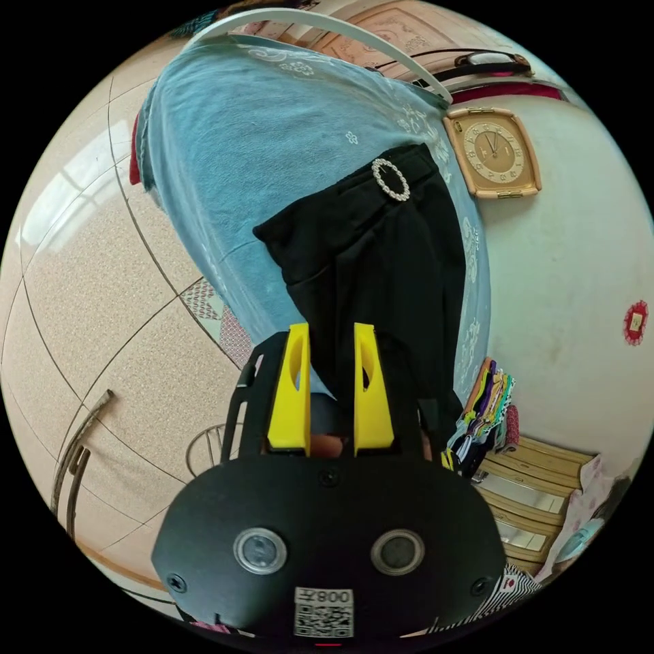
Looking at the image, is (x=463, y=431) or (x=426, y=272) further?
(x=463, y=431)

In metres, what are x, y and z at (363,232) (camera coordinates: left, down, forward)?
(-0.043, -0.122, 0.215)

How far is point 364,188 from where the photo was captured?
21.4 cm

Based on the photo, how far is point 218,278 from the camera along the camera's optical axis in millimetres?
277

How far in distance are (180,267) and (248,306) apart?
1.905 ft

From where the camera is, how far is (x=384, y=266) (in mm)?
256

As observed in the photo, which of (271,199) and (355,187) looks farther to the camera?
(355,187)

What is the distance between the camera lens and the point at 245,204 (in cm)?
15.6

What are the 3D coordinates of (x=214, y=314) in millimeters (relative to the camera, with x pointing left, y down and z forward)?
(447, -69, 669)

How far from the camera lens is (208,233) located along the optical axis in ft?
0.596

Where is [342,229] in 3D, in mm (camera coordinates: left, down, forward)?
(-15, -112, 191)

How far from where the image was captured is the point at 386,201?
240mm

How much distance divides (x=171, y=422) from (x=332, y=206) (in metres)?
0.966

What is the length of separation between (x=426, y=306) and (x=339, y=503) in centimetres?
36.0

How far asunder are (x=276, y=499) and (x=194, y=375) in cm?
82.2

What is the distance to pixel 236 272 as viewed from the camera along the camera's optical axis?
7.78 inches

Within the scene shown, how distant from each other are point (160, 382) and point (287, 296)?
0.765 meters

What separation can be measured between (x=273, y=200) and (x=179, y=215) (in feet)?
0.617

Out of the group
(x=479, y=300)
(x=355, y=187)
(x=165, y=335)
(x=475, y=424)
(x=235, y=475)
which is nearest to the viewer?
(x=235, y=475)

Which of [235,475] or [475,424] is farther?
[475,424]

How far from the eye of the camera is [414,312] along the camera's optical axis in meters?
0.316

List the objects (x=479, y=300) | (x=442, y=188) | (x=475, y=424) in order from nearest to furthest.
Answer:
(x=442, y=188), (x=479, y=300), (x=475, y=424)

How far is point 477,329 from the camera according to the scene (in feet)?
2.691
